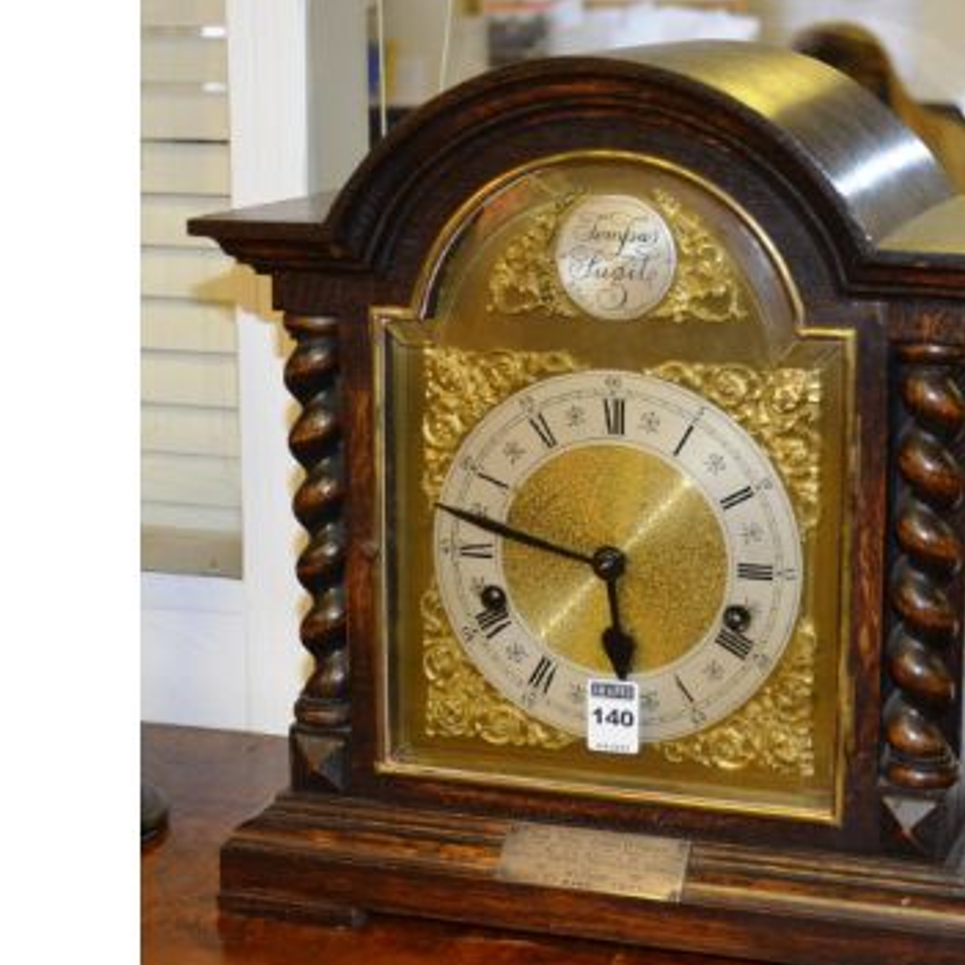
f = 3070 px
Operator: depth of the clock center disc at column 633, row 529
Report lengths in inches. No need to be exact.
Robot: Around 52 in.
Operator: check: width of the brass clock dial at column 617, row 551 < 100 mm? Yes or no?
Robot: no
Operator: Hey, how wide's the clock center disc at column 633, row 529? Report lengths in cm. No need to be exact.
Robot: That'd be about 10 cm.
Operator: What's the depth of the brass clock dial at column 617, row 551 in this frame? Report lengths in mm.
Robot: 1310 mm, roughly.
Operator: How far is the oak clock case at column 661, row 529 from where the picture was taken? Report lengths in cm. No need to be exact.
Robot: 131 cm, roughly.
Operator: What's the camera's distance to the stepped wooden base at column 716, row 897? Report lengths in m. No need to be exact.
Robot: It's roughly 1.30 m from the lens.
